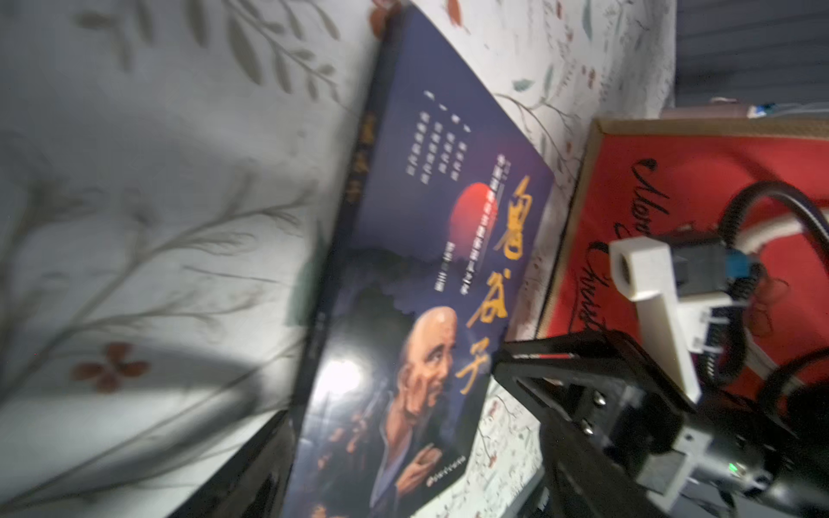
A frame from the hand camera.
With 4 inches more along my pointing direction, would I still be short of the navy book?
1: Yes 2: No
2
In this wrist-cam shot, is the navy book on the left or the right side of the fingers?
1: left 2: right
2
Per the end effector's camera, does it need to go up or down to point at the navy book?
1: up 2: down
1
